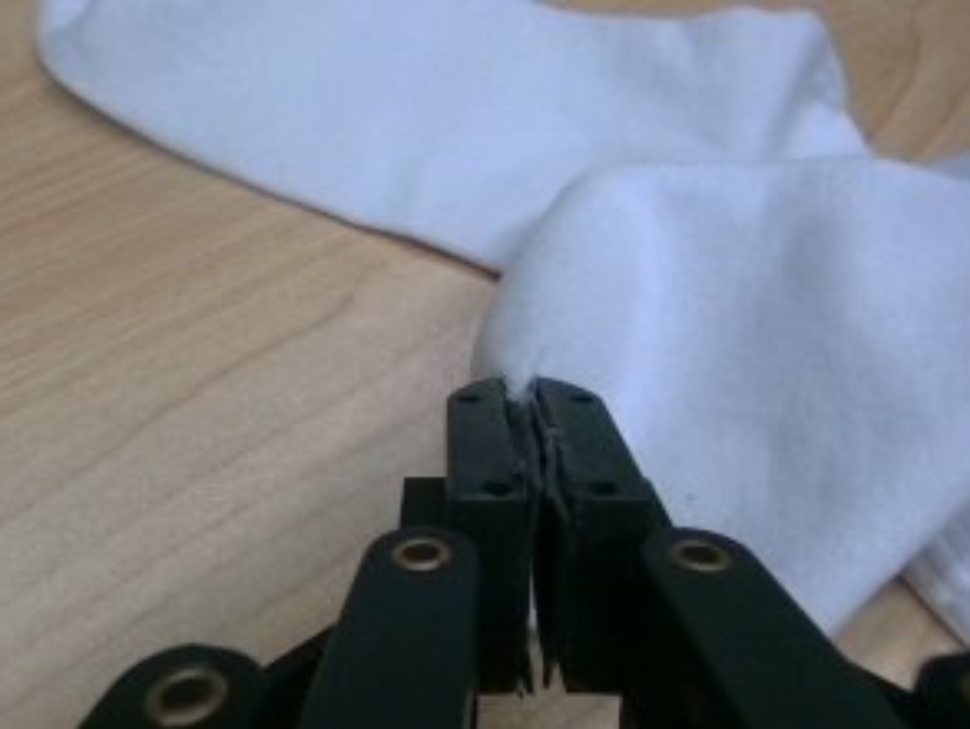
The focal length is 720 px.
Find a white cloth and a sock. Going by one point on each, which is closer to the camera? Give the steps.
White cloth: at (849, 323), depth ≈ 9.9 cm
Sock: at (415, 114), depth ≈ 15.6 cm
Depths: 9.9 < 15.6
Answer: white cloth
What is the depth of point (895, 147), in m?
0.175
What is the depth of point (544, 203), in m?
0.146
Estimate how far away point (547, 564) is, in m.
0.083
